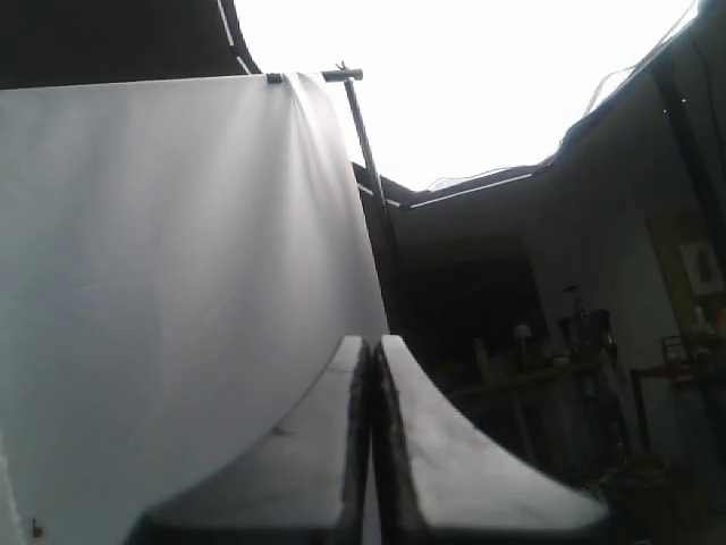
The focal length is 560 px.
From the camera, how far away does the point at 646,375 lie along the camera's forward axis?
10.750 feet

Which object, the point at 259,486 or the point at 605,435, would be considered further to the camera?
the point at 605,435

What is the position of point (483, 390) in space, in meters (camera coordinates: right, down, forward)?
(0.740, 0.862, 3.424)

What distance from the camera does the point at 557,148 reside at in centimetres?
85.4

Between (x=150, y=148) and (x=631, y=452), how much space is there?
11.457ft

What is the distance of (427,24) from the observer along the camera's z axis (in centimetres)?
74.6

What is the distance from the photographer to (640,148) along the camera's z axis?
3.18 metres

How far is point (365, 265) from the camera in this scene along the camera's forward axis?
2.445ft

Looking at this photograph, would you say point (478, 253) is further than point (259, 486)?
Yes

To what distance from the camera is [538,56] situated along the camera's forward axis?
0.78m

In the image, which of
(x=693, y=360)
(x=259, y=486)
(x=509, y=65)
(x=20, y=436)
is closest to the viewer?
(x=259, y=486)

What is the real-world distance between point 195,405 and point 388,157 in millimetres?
436

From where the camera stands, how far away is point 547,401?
3.48 meters

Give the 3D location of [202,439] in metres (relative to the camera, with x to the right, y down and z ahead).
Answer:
(-0.199, 0.238, 0.699)

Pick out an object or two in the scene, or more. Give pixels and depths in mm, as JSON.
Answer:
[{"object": "white sheet", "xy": [170, 285], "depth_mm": 701}]

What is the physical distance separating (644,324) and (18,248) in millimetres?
3342

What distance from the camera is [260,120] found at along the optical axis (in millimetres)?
764

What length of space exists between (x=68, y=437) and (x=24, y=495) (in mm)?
73
